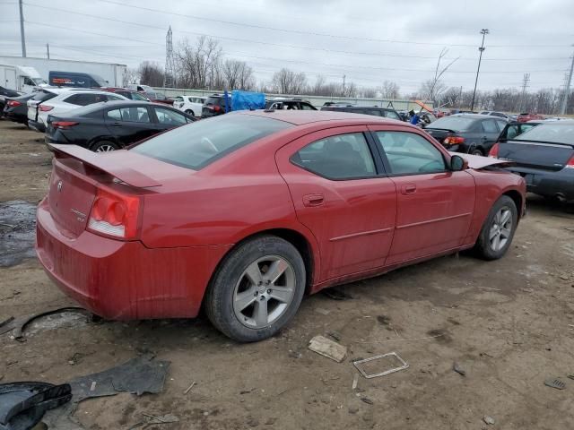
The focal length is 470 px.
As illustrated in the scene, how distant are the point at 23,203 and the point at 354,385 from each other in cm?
566

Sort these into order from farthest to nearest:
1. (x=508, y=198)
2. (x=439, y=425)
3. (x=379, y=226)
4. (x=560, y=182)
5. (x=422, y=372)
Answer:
(x=560, y=182) > (x=508, y=198) > (x=379, y=226) > (x=422, y=372) > (x=439, y=425)

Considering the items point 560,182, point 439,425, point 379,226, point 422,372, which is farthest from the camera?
point 560,182

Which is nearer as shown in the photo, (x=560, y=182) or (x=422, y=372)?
(x=422, y=372)

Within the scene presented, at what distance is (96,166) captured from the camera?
2.71 metres

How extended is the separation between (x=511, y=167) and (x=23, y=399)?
7.41m

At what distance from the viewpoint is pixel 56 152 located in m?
3.19

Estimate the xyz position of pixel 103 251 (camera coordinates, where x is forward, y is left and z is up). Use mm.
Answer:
(2531, 991, -196)

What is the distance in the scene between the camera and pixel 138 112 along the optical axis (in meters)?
10.0

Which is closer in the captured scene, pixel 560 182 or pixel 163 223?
pixel 163 223

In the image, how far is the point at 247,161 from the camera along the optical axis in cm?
306

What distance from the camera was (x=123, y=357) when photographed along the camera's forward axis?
2924 millimetres

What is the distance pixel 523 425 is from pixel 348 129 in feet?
7.47

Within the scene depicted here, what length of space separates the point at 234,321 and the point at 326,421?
34.3 inches

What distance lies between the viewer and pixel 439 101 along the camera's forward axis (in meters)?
77.0

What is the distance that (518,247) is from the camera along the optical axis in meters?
5.75

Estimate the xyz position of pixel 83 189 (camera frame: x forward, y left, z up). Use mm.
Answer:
(2787, 1208, 152)

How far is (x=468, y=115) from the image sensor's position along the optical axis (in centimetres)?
1217

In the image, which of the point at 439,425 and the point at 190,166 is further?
the point at 190,166

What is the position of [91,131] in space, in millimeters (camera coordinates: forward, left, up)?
(9320, 3880, 1668)

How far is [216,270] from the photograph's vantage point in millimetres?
2881

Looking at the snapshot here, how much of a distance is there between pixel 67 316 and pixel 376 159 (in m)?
2.61

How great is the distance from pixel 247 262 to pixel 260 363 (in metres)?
0.64
